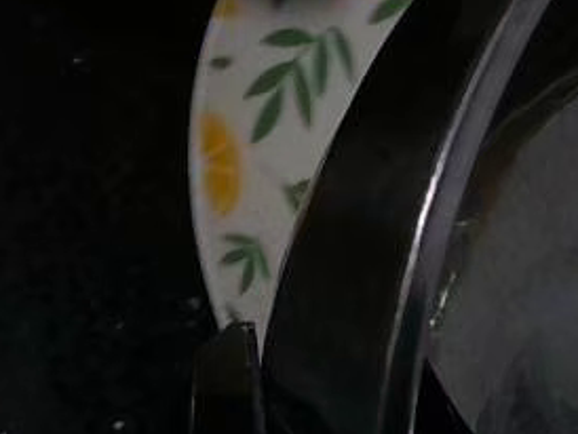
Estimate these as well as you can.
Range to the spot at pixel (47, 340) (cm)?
about 14.5 centimetres

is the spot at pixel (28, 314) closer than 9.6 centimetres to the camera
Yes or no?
no

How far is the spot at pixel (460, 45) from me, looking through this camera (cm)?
about 8.0 centimetres

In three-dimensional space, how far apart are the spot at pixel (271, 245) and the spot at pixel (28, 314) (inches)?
about 1.8 inches

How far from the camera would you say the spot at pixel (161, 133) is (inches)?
about 6.6 inches

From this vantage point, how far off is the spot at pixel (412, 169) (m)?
about 0.077 metres

